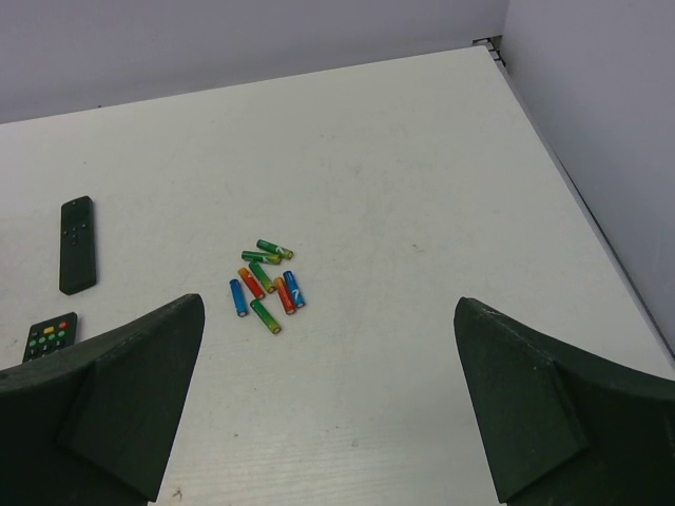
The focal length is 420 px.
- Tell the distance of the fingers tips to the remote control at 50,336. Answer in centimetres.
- roughly 39.3 centimetres
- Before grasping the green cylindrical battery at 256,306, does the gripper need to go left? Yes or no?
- yes
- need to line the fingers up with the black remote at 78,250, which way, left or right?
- left
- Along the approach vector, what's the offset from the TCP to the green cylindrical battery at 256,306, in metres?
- roughly 0.145 metres
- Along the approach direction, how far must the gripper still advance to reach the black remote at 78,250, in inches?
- roughly 9.1 inches
